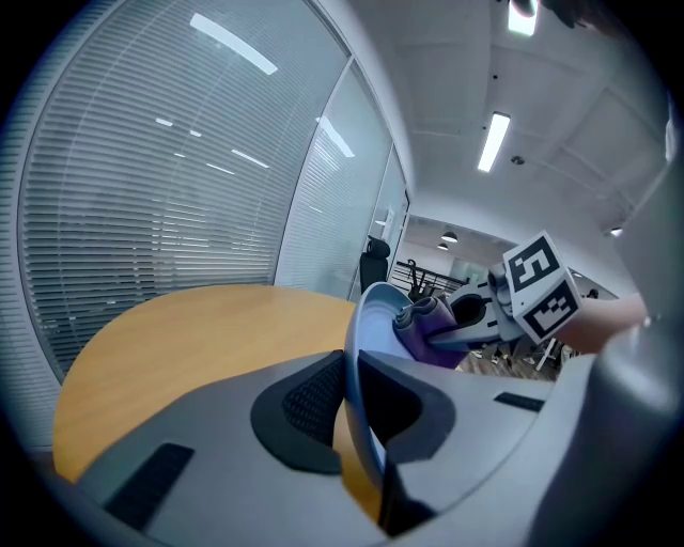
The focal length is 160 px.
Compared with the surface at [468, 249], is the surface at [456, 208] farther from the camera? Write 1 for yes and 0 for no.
0
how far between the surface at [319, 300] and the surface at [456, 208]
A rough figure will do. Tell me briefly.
Around 375 cm, point to point.
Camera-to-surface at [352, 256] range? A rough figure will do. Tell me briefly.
160 cm, roughly.
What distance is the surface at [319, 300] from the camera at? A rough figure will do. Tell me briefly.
Roughly 73 cm.
